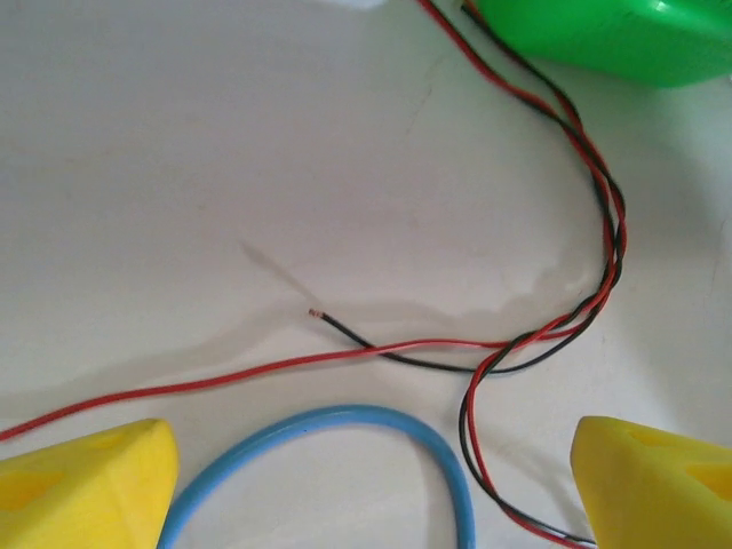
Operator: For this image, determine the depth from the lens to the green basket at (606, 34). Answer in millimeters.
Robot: 231 mm
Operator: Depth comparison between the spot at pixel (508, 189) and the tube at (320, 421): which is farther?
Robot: The spot at pixel (508, 189)
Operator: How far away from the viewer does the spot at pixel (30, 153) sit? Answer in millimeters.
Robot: 174 mm
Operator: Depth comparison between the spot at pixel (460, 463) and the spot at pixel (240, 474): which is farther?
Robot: The spot at pixel (460, 463)
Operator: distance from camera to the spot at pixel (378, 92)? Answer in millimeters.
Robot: 240 mm
